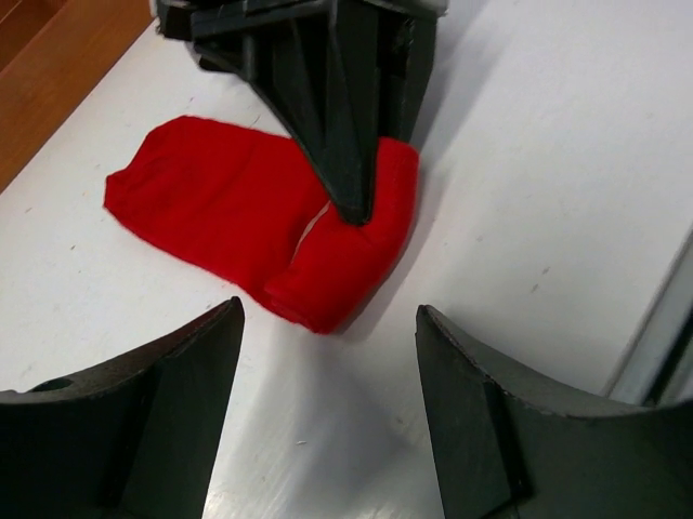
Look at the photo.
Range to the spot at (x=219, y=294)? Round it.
From where the picture was taken, the spot at (x=219, y=294) is about 21 centimeters away.
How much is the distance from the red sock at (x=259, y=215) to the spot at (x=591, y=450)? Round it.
Measured point to point, the red sock at (x=259, y=215) and the spot at (x=591, y=450) are 19 centimeters apart.
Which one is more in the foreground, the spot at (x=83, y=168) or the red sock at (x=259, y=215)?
Between the spot at (x=83, y=168) and the red sock at (x=259, y=215), the one closer to the camera is the red sock at (x=259, y=215).
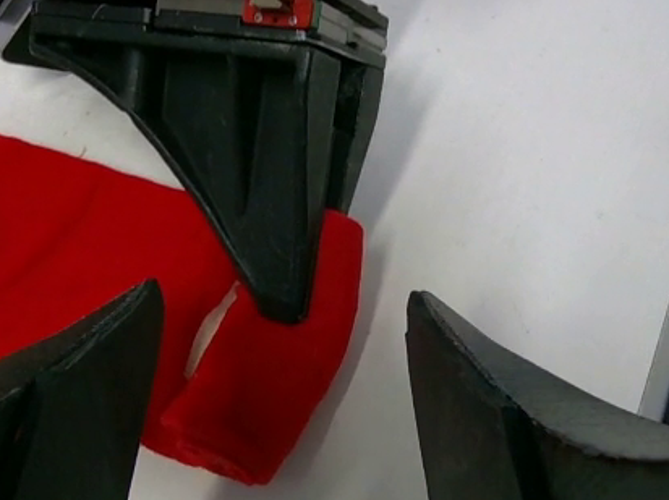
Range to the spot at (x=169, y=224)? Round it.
From where the picture was taken, the spot at (x=169, y=224) is about 22 centimeters away.
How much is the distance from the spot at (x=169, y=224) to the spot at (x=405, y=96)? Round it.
Measured point to point, the spot at (x=169, y=224) and the spot at (x=405, y=96) are 11 centimeters apart.
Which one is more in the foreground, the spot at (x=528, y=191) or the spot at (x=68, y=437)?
Between the spot at (x=528, y=191) and the spot at (x=68, y=437), the one closer to the camera is the spot at (x=68, y=437).
